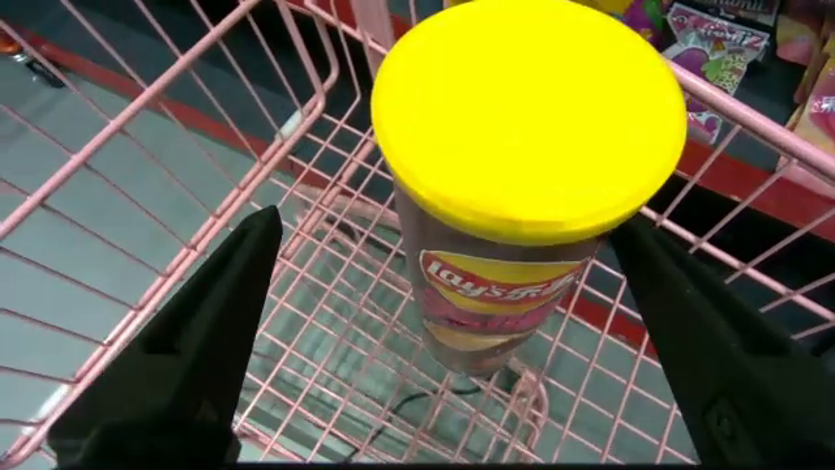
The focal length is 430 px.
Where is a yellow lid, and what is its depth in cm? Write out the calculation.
Location: (529, 118)
Endpoints: (373, 122), (685, 122)
Size in the image = 685 - 373 = 312 px
Actual size ~ 6.8 cm
Depth = focal length * actual size / size in the image = 430 * 6.8 / 312 = 9.4 cm
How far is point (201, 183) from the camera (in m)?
0.978
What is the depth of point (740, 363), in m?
0.073
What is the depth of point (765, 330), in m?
0.080
